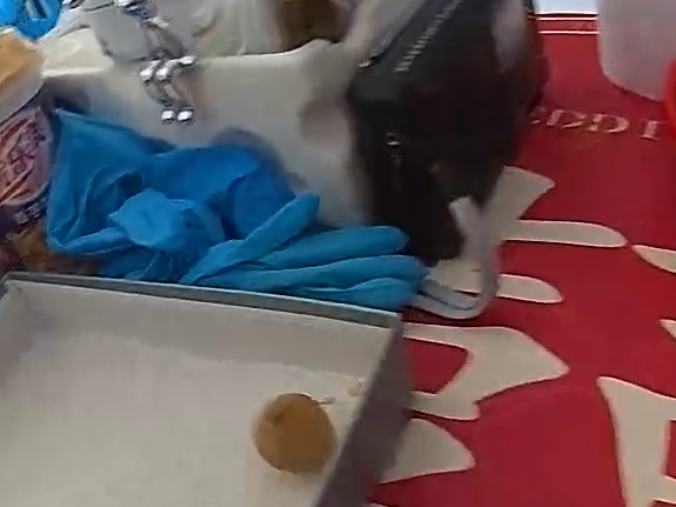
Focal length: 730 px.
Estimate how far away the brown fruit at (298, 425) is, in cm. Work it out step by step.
Real size ≈ 2.6 cm
Opposite edges: (278, 468), (312, 399)
Size in pixels = √((312 - 278)² + (468 - 399)²) = 77 px
Distance = focal length × real size / size in pixels = 730 × 2.6 / 77 = 24.6 cm
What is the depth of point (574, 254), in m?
0.28
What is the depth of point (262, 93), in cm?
27.9
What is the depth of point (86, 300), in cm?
32.1
